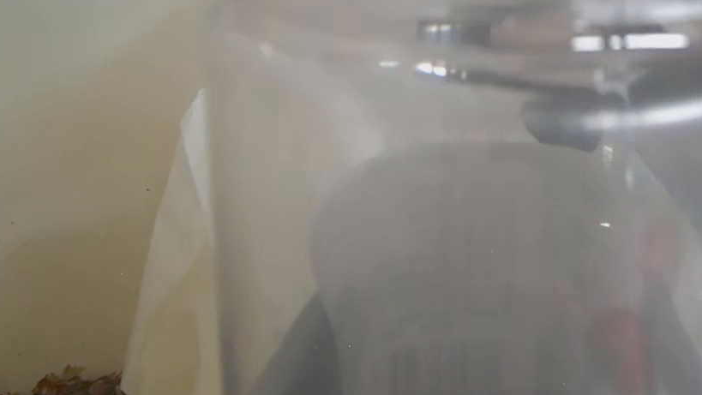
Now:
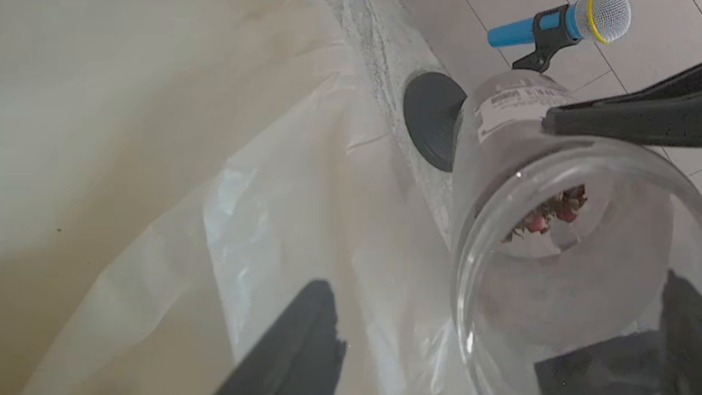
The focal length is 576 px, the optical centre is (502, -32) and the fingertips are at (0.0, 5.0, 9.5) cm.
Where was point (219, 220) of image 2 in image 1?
[196, 145]
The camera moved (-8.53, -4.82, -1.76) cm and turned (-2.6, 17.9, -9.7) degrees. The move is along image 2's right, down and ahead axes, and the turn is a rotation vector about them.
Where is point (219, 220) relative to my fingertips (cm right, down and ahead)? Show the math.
Same point in image 1: (196, 145)
Lens distortion: small
With the camera's turn undone = (196, 145) rotated by (2.6, -17.9, 9.7) degrees = (-119, 75)
Shift in x = -119 - 219 = -338 px
Pixels from centre = -119 - 502 = -621 px
Depth = (focal length * move right - pixels from centre * move ahead) / shift = (576 * (-8.53) - (-621) * (-1.76)) / (-338) = (-4913.28 - 1092.96) / (-338) = -6006.24 / (-338) = 17.8 cm
Right of the camera ~ -8.7 cm
Down from the camera ~ 7.3 cm
From the fingertips = (right, down, depth) - fingertips = (-8.7, 7.3, 17.8) - (0.0, 5.0, 9.5) = (-8.7, 2.3, 8.3) cm
Between the fingers? no
